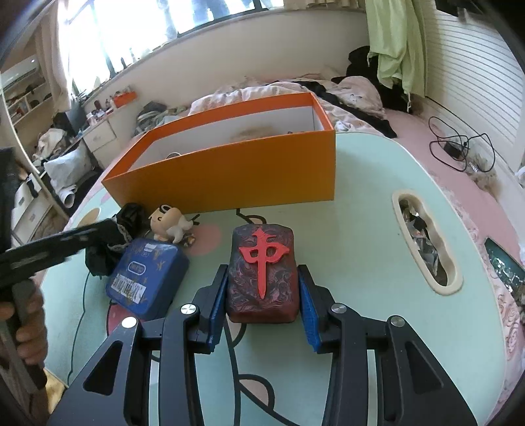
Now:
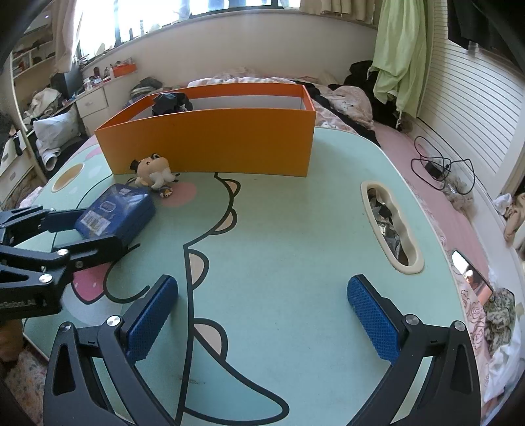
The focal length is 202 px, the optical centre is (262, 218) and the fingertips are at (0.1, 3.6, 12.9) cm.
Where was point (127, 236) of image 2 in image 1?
[167, 298]
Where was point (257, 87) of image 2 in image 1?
[263, 102]
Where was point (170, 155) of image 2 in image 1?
[184, 197]
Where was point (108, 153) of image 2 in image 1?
[120, 201]
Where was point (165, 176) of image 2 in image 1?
[182, 226]
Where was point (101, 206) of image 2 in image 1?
[129, 269]
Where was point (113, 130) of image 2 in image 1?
[118, 180]
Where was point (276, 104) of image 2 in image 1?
[287, 119]
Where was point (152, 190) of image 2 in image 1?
[175, 244]
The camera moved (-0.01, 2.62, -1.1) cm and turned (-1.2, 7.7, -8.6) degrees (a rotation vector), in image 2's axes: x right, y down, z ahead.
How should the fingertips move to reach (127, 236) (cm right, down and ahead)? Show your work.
Match in image 1: (167, 298)
Lens distortion: too large to triangulate
Depth by eye ≈ 12.1 cm
Right of the camera ≈ -9.7 cm
Down from the camera ≈ 1.3 cm
Offset = (right, down, depth) - fingertips = (-9.7, 1.3, 12.1) - (0.1, 3.6, 12.9) = (-9.8, -2.3, -0.8) cm
Between the fingers? no
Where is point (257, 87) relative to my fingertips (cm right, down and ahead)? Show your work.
Match in image 1: (263, 102)
Lens distortion: too large to triangulate
Depth by eye ≈ 21.8 cm
Right of the camera ≈ -0.7 cm
Down from the camera ≈ -16.8 cm
Offset = (right, down, depth) - fingertips = (-0.7, -16.8, 21.8) - (0.1, 3.6, 12.9) = (-0.8, -20.4, 8.9) cm
Between the fingers? no
